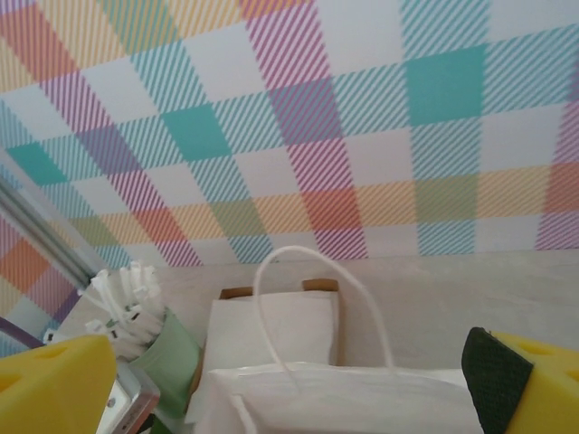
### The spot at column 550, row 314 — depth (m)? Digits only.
0.487

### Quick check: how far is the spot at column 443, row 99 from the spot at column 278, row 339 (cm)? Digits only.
40.2

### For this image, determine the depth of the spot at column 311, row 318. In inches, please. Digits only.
21.5

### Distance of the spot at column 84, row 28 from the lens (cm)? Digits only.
46.5

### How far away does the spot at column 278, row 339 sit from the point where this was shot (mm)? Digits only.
535

